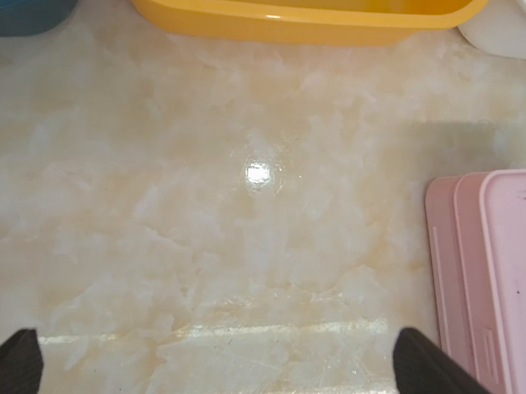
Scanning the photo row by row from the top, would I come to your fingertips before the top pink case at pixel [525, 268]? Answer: no
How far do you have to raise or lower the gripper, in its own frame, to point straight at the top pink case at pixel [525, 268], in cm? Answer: down by 7.0 cm
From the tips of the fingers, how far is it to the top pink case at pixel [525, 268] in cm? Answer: 21.5 cm
